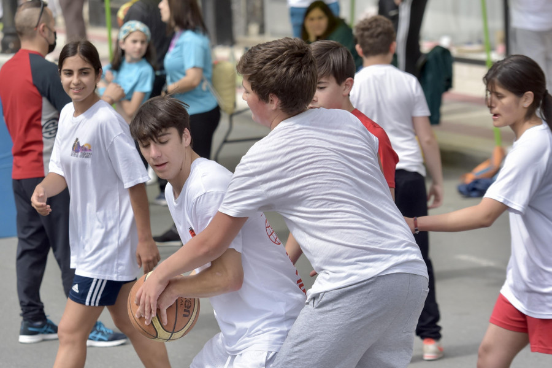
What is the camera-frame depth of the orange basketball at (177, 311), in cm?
554.3
